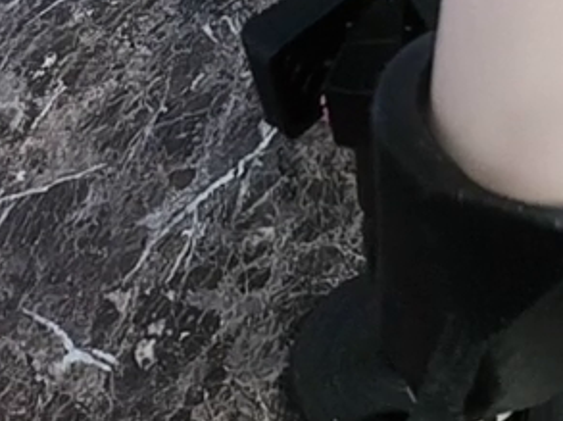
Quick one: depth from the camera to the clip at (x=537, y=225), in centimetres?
6.2

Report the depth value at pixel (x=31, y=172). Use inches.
16.6

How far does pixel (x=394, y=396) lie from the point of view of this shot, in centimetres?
28.6

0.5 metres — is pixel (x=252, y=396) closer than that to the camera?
Yes.

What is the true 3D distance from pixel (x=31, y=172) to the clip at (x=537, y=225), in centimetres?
40.7

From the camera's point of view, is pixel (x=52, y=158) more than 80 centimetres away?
No.

